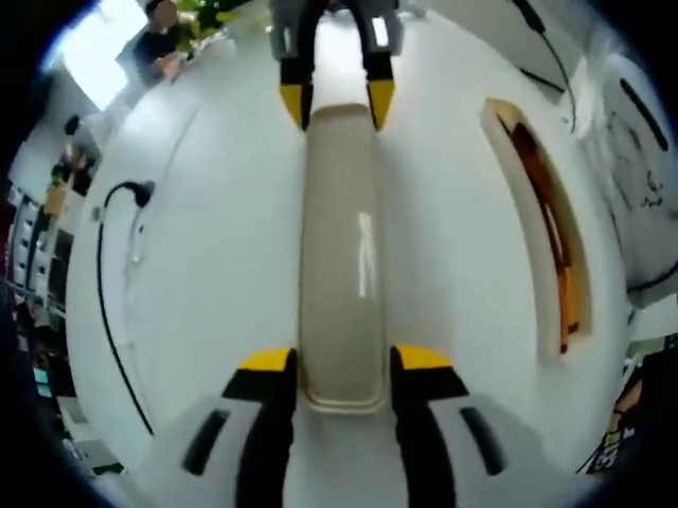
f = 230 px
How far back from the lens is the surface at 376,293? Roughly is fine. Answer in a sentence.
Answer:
Its depth is about 12 cm.
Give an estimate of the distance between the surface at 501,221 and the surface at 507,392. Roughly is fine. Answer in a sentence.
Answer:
That's roughly 13 cm.
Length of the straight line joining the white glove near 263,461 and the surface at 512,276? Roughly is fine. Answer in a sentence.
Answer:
No white glove in view, so I can't say.
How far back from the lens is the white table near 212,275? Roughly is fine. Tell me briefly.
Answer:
Estimated at 15 cm.
